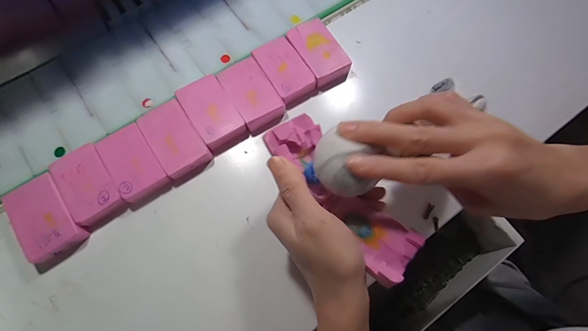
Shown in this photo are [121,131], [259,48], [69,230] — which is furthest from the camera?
[259,48]

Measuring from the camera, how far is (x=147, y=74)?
311 millimetres

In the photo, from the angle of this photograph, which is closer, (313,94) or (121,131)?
(121,131)

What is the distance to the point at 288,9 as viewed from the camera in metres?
0.34

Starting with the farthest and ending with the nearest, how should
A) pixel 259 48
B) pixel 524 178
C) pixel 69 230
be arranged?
1. pixel 259 48
2. pixel 69 230
3. pixel 524 178

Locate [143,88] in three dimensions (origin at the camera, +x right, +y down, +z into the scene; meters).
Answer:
(-0.161, -0.081, 0.307)

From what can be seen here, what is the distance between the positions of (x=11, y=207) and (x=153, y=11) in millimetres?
252

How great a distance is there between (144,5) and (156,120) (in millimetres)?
168

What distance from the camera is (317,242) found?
0.594ft

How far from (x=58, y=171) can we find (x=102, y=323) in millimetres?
143

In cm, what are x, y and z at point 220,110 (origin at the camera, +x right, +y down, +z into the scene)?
(-7.4, -5.5, 28.9)

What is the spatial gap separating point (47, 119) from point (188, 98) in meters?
0.15

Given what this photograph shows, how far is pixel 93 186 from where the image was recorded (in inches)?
10.40

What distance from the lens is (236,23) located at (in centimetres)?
33.4

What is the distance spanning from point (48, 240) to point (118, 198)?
0.212 feet

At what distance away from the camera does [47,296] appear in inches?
9.97

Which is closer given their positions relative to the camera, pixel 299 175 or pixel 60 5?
pixel 299 175

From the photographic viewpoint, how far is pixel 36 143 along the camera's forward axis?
0.939 feet

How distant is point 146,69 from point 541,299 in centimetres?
57.2

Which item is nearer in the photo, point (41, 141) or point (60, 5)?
point (41, 141)

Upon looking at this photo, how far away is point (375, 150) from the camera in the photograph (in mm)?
189

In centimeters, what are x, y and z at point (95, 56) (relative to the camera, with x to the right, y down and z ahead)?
(-21.8, -11.9, 31.7)

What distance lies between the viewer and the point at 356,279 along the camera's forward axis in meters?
0.18
